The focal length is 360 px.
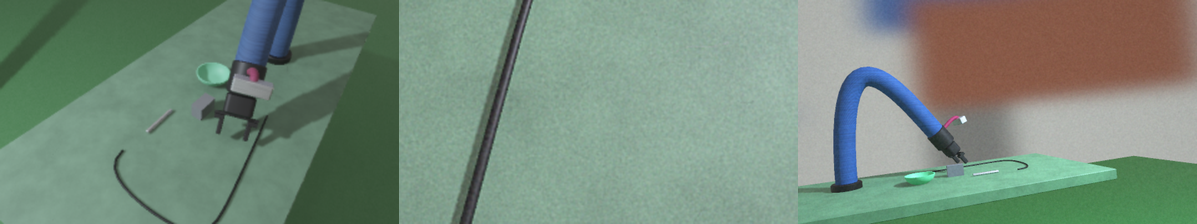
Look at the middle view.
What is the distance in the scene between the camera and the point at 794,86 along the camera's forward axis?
0.637ft

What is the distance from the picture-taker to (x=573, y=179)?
0.162 m

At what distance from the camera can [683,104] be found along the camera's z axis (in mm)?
181

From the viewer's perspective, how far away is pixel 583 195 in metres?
0.161
